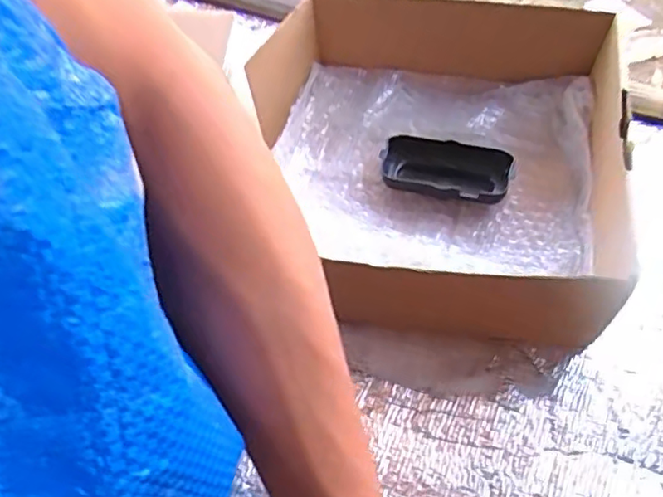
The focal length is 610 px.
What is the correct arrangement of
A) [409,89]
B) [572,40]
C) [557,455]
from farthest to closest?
[409,89] > [572,40] > [557,455]

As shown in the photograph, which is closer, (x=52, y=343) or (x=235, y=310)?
(x=52, y=343)

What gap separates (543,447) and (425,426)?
0.086 metres

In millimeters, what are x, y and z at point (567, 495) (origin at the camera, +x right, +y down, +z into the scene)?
(164, 171, 390)

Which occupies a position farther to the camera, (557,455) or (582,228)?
(582,228)

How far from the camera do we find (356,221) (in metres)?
0.525

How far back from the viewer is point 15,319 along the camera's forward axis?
150mm

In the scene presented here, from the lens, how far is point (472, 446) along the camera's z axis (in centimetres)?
41.5

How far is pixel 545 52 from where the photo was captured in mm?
532

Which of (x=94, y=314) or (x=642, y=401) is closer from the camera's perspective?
(x=94, y=314)

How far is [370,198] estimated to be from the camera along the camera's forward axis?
0.533m

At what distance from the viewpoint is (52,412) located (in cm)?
16.6

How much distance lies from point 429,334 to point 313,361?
0.229m

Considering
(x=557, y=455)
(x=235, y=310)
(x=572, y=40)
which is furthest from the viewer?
(x=572, y=40)

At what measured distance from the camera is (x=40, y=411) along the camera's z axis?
0.165m

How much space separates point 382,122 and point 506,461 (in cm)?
32.2

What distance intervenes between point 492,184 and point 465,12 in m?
0.144

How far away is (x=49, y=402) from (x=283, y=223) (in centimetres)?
11.6

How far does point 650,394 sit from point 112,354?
0.402 m

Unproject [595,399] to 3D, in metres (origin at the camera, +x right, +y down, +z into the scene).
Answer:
(0.198, 0.113, 0.426)

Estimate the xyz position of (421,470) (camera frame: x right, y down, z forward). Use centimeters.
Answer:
(6.5, 15.8, 41.1)

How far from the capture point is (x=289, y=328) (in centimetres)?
24.5

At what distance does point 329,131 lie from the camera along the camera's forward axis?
57.0cm
